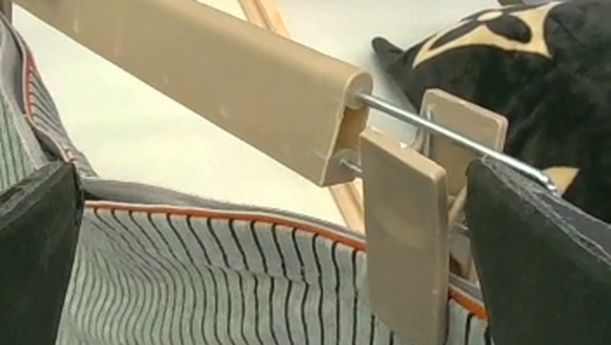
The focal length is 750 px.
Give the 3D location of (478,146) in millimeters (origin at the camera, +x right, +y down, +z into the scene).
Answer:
(33, -5, 148)

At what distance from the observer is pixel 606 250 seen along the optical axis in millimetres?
98

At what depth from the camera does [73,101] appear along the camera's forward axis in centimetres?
69.6

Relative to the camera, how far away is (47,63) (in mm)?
713

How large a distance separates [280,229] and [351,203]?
1.726 feet

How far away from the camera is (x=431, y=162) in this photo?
0.15m

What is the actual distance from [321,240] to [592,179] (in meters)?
0.50

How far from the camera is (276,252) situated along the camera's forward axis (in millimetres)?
187

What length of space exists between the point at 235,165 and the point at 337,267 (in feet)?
1.76

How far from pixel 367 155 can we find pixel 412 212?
0.60 inches

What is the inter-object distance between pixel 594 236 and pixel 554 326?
0.01 m

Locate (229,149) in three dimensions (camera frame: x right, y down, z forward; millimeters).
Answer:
(-73, -23, 718)

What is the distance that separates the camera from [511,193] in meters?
0.12

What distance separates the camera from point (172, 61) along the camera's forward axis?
0.21 m

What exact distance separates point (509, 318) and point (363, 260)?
0.155ft

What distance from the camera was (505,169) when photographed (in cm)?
13.5

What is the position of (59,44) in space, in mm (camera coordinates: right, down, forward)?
(-247, -129, 734)

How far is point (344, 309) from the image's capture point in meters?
0.18
